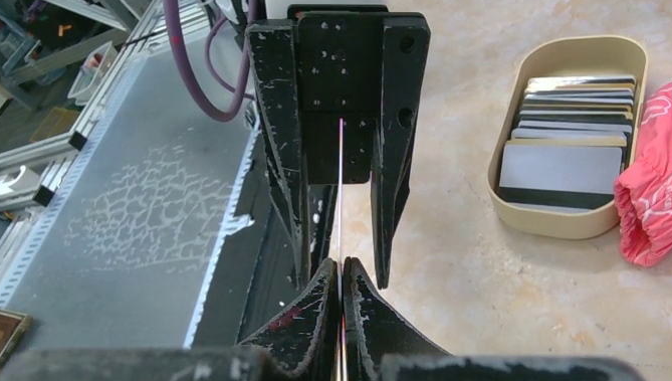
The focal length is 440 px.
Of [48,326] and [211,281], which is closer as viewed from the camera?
[211,281]

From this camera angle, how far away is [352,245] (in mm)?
415

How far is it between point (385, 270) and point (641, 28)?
1.311 feet

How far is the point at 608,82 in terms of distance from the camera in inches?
14.11

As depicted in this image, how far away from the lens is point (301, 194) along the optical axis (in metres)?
0.206

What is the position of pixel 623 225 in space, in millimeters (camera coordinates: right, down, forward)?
(193, 23, 280)

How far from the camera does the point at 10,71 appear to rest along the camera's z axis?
132.65 inches

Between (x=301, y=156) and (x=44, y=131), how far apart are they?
339.1 cm

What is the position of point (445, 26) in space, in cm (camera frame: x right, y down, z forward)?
(14.0, -20.8, 55.4)

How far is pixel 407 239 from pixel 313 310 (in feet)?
1.004

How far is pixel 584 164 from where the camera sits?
32.2 cm

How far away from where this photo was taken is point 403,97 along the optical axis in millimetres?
203

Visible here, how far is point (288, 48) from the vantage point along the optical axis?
7.65 inches

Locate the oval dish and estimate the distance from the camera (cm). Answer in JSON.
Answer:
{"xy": [553, 223], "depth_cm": 31.0}

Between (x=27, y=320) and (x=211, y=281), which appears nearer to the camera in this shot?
(x=211, y=281)

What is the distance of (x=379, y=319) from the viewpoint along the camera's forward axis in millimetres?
91

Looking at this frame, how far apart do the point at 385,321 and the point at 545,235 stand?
28.3cm

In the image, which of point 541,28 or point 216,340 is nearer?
point 216,340
